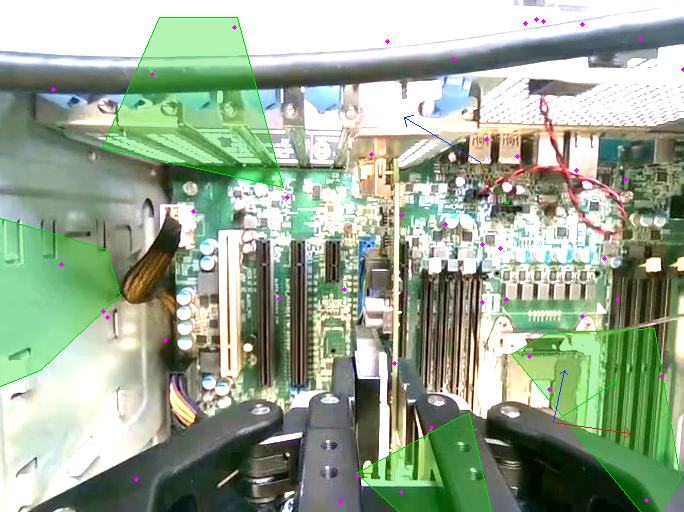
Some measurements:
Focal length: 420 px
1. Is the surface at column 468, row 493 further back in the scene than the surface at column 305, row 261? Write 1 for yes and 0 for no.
0
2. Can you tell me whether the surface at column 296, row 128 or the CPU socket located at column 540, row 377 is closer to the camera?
The surface at column 296, row 128
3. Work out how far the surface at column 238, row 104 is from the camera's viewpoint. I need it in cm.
14.0 centimetres
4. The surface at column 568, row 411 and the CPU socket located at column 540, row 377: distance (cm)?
3.1 centimetres
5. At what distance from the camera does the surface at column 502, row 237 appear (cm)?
26.2 centimetres
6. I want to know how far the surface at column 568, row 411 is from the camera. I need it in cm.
27.3 centimetres
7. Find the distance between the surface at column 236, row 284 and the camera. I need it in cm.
24.8 centimetres
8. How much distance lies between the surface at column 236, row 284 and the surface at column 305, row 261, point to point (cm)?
4.3 centimetres
